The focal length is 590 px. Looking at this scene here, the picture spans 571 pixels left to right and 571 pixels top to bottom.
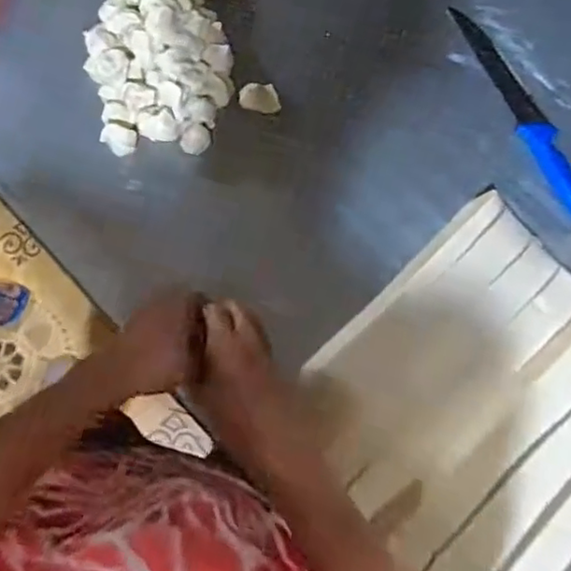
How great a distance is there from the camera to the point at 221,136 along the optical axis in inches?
33.64

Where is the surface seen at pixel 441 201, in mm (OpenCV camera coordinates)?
(199, -123, 788)

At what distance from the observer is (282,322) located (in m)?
0.905

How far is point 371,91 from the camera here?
78.4 cm

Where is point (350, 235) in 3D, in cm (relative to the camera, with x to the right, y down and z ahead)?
(8.7, -8.5, 84.7)

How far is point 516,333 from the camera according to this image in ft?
2.241

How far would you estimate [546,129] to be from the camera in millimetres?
719

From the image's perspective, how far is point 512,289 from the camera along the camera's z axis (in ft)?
2.279

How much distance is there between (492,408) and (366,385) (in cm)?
12.4

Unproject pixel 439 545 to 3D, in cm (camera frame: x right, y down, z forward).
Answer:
(13.7, 22.4, 63.3)

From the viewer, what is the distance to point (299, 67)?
785 mm

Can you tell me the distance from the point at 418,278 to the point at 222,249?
1.104 feet

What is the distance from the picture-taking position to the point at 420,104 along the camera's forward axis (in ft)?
2.523

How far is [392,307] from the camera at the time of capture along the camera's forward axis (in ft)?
2.219
